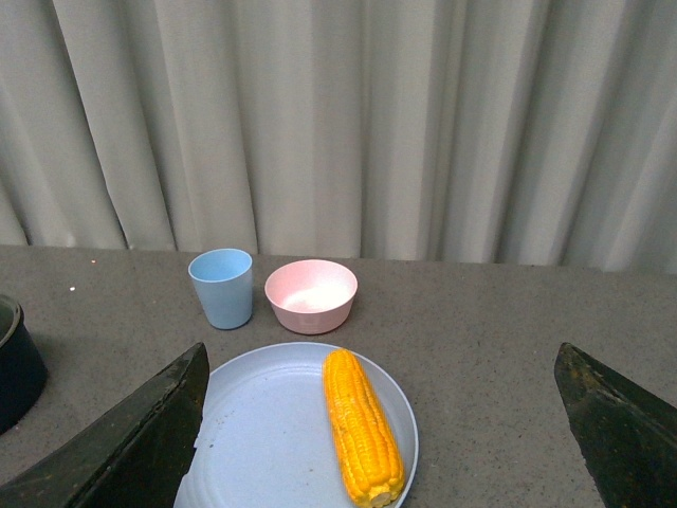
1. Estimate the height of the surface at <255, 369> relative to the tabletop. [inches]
roughly 0.7 in
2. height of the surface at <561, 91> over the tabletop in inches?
roughly 10.2 in
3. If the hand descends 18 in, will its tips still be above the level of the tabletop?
no
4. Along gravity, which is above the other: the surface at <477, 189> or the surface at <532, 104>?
the surface at <532, 104>
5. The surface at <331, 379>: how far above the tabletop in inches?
roughly 1.7 in
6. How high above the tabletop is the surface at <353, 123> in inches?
roughly 8.5 in
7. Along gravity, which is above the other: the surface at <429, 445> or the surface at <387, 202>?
the surface at <387, 202>
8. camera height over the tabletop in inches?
roughly 13.9 in
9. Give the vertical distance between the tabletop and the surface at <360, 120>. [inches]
roughly 8.6 in
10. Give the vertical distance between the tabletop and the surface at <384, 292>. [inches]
roughly 0.0 in
